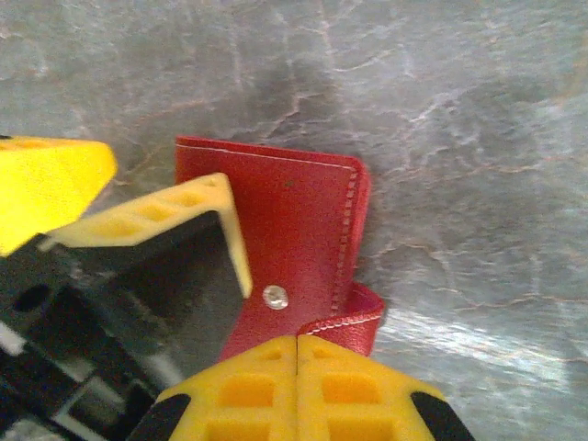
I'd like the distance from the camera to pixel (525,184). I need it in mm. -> 102 mm
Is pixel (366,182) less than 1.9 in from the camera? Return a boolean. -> False
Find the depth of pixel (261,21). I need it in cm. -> 12.4 cm
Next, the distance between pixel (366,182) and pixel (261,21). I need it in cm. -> 6.7 cm
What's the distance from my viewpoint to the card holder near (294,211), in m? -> 0.119 m
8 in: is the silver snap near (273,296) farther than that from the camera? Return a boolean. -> False
